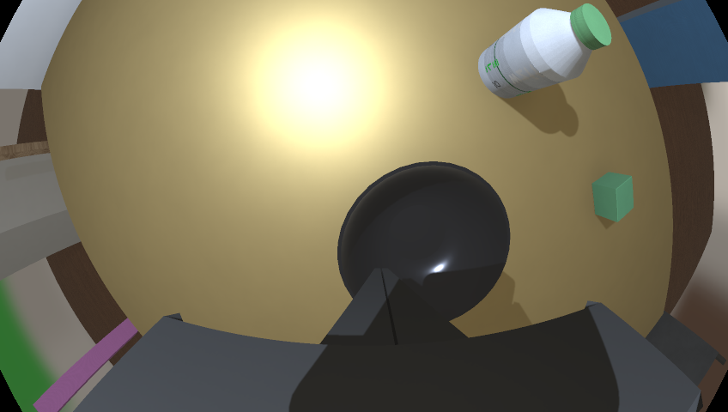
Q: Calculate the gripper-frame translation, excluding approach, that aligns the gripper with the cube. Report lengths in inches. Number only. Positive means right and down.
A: 11.7, -1.6
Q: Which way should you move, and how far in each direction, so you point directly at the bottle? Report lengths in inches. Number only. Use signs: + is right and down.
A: 4.5, -5.9
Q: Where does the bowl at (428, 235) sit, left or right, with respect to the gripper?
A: right
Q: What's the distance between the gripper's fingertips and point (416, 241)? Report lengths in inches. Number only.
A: 4.3
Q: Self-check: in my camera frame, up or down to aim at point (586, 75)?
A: up
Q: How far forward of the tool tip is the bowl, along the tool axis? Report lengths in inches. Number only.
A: 3.9
